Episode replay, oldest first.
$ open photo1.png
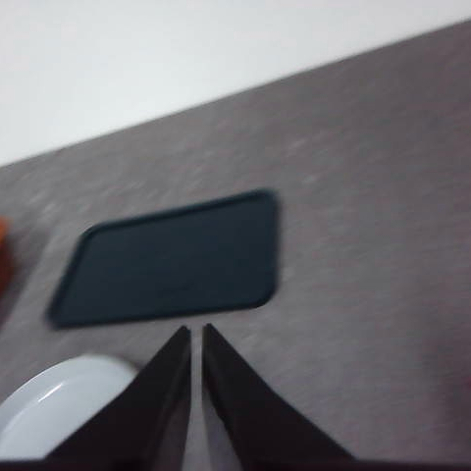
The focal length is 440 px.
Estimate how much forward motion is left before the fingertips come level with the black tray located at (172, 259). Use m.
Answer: roughly 0.338 meters
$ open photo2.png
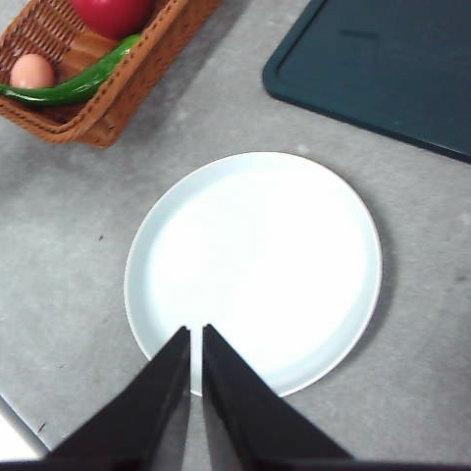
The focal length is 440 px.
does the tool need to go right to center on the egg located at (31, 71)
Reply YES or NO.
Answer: NO
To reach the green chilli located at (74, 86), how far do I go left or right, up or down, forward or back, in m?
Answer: 0.117 meters left, then 0.050 meters up, then 0.350 meters forward
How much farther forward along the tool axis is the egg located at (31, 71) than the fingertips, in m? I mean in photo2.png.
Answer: roughly 0.378 meters
